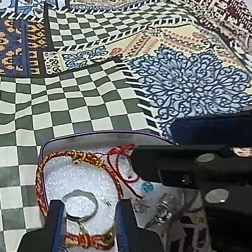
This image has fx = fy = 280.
The point at (192, 30) has a depth from the camera of 0.334 meters.
Between the point at (63, 97) and the white tray at pixel (87, 180), the distance is 0.093 meters.
Between the white tray at pixel (87, 180) and the point at (225, 8), the one more in the foreground is the white tray at pixel (87, 180).
The real-world distance between the point at (225, 8) and the point at (149, 0) is approximately 0.208 meters.
